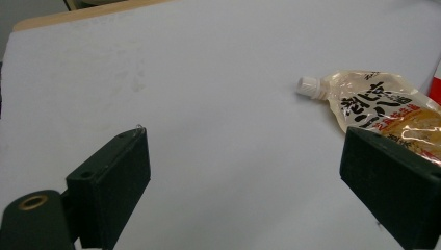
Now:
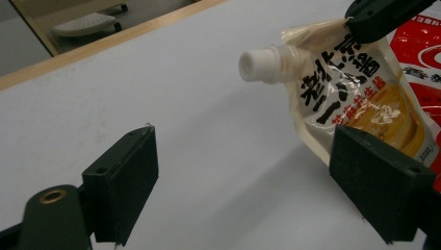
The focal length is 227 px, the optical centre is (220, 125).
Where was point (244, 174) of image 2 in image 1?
[292, 145]
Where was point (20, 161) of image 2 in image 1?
[52, 96]
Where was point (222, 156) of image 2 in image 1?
[268, 124]
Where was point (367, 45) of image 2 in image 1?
moved
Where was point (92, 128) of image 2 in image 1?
[129, 76]
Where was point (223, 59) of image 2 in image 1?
[269, 34]
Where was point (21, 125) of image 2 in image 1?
[55, 62]
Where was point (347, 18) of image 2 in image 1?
moved
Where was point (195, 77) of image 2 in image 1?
[240, 46]
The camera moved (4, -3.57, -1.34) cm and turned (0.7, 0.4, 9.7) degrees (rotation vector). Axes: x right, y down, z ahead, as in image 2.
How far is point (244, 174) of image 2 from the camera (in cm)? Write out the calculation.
In image 1: (292, 145)
Lens distortion: small
Corrected for the turn = (292, 145) rotated by (-0.7, -0.4, -9.7) degrees = (293, 135)
Parallax in x = 293 − 244 = 49 px
Pixels from centre = 293 − 220 = 73 px
Depth = (focal length × move right − pixels from centre × move ahead) ÷ parallax = (227 × 4 − 73 × (-1.34)) ÷ 49 = (908 − (-97.82)) ÷ 49 = 1005.82 ÷ 49 = 20.5 cm
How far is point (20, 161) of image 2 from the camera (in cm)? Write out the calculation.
In image 1: (52, 96)
Lens distortion: small
Corrected for the turn = (52, 96) rotated by (-0.7, -0.4, -9.7) degrees = (47, 128)
Parallax in y = 128 − 161 = -33 px
Pixels from centre = 128 − 125 = 3 px
Depth = (focal length × move down − pixels from centre × move ahead) ÷ parallax = (227 × (-3.57) − 3 × (-1.34)) ÷ (-33) = (-810.39 − (-4.02)) ÷ (-33) = -806.37 ÷ (-33) = 24.4 cm
